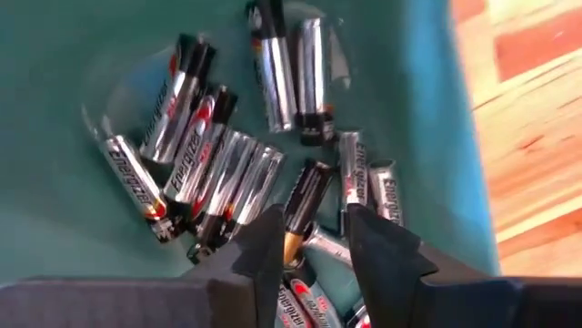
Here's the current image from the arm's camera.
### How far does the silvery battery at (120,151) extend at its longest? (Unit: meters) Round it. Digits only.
0.05

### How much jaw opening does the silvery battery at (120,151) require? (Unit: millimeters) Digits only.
11

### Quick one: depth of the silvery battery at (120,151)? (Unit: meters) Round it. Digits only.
0.12

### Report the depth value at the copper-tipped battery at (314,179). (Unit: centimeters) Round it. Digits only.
12

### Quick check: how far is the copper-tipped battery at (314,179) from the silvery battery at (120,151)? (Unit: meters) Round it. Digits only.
0.08

